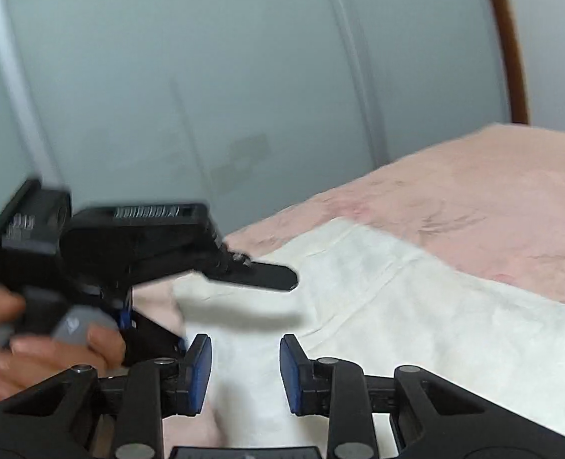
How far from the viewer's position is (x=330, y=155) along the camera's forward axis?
0.957 m

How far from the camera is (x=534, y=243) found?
0.291 metres

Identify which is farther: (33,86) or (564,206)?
(33,86)

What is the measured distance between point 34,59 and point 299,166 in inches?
25.91

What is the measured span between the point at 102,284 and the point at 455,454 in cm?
20.5

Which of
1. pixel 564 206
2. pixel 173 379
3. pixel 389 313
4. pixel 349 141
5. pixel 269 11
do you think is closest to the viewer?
pixel 173 379

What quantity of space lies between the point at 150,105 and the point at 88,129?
0.137 meters

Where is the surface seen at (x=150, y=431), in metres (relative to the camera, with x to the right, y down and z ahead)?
(-0.024, 0.038, 0.060)

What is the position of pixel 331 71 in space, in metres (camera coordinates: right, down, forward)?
(0.130, -0.404, 0.899)

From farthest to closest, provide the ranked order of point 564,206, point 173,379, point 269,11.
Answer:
point 269,11 > point 564,206 > point 173,379

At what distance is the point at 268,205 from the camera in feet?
2.969

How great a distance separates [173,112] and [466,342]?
0.715 meters

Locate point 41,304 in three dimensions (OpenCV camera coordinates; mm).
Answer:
(-148, 44, 195)

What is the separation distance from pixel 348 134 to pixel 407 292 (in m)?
0.752

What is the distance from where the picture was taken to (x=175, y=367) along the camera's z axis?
0.097 meters

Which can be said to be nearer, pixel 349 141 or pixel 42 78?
pixel 42 78

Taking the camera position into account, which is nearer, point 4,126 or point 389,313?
point 389,313

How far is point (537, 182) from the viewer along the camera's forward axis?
0.390 metres

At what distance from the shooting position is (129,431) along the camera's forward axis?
0.193 ft

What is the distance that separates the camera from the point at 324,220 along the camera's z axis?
17.08 inches

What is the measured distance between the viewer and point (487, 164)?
18.53 inches

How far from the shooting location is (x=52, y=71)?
0.602m

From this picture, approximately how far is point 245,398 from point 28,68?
0.738 metres
